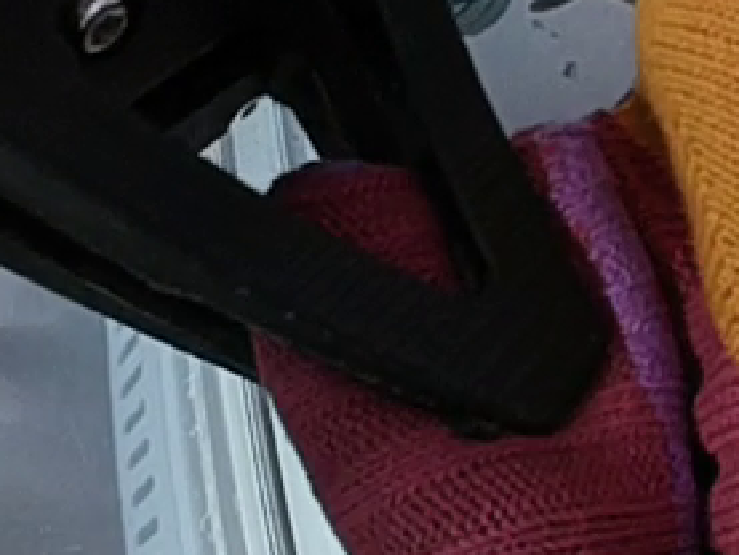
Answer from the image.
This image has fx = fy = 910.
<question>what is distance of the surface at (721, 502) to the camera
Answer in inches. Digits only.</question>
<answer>3.4</answer>
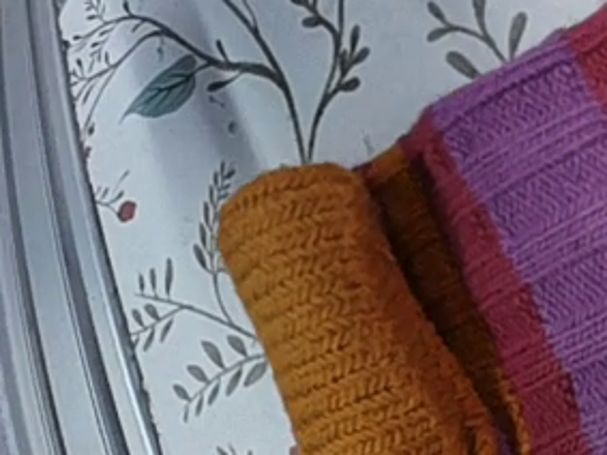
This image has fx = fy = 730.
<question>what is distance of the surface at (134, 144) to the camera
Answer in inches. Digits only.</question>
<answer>7.5</answer>
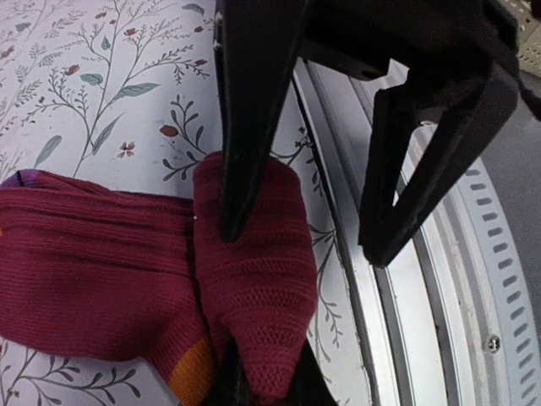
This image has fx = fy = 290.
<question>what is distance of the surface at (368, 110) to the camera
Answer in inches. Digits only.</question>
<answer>6.8</answer>
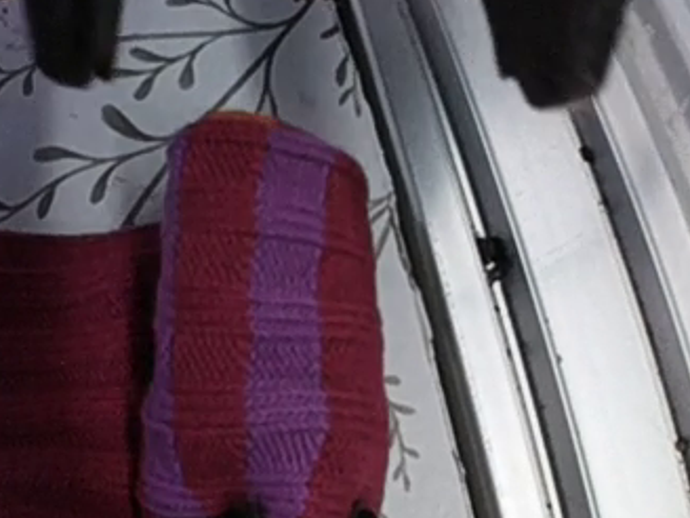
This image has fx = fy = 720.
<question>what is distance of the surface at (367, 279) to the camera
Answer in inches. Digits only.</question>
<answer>4.0</answer>
